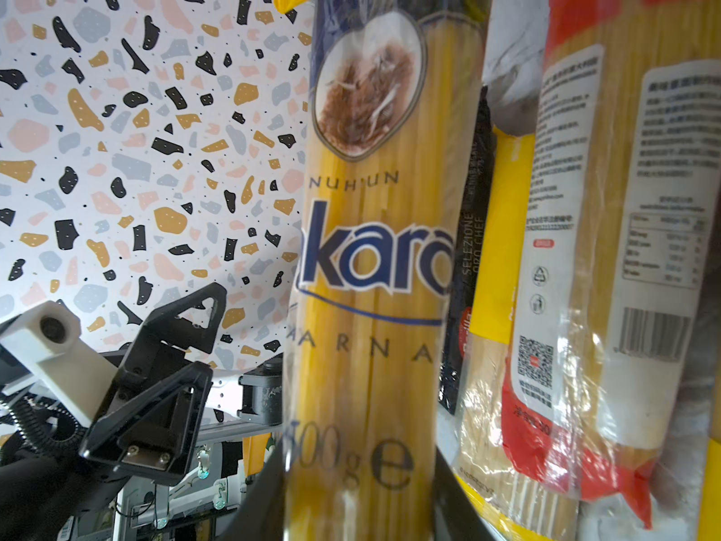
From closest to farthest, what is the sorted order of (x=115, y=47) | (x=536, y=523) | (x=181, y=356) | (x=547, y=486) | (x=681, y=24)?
(x=681, y=24)
(x=547, y=486)
(x=536, y=523)
(x=181, y=356)
(x=115, y=47)

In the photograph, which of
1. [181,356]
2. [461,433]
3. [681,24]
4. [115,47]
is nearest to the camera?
[681,24]

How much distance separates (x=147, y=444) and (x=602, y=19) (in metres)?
0.36

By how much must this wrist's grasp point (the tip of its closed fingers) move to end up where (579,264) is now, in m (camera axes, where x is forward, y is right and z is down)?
(0.063, 0.115, -0.053)

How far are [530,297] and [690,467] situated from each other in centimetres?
10.2

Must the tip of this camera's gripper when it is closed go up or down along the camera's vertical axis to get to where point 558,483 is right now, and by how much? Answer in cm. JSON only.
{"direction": "down", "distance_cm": 5.7}

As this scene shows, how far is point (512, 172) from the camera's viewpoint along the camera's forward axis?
217mm

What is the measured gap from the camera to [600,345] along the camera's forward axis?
148mm

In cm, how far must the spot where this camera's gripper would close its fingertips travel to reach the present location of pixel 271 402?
40.2

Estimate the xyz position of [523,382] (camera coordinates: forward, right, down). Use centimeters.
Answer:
(18.9, 10.0, 6.5)

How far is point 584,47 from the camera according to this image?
0.16 m

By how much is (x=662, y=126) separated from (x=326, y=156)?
0.17 m

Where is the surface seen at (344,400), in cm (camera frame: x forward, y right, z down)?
(6.3, -0.3, 2.5)

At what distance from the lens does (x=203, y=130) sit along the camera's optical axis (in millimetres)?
678

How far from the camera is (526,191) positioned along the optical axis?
20.6cm

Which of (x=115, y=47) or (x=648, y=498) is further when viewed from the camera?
(x=115, y=47)

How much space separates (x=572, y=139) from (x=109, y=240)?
2.625 feet

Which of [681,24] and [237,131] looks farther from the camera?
[237,131]

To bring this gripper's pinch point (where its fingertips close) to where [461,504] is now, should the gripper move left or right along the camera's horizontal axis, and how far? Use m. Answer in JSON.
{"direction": "right", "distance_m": 0.022}

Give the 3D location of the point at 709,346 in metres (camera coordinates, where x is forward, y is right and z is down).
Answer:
(0.149, 0.168, 0.034)

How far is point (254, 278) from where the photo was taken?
0.77 metres

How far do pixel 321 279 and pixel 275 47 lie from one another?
0.83 meters

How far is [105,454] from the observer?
0.19 meters

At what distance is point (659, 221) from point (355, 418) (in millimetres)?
164

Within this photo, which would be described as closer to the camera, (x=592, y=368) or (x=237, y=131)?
(x=592, y=368)

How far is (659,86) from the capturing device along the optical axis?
14.1 centimetres

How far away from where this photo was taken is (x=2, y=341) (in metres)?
0.19
